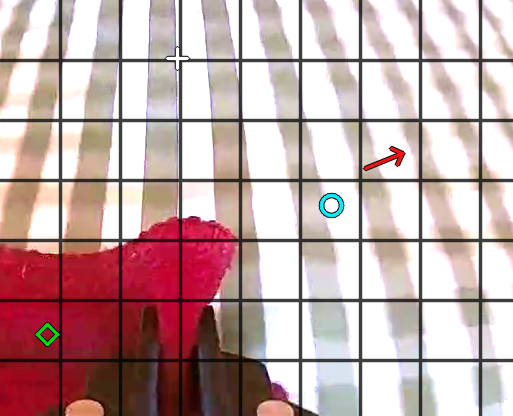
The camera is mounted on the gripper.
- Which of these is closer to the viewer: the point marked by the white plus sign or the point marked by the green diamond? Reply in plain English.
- The point marked by the green diamond, it seems.
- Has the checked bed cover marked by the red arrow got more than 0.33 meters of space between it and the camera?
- no
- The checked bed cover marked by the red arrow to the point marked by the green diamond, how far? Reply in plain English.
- Looks like 0.156 meters.
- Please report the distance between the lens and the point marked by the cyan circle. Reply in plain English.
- Roughly 0.181 meters.
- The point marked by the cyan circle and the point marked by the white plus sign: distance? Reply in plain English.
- About 0.108 meters.
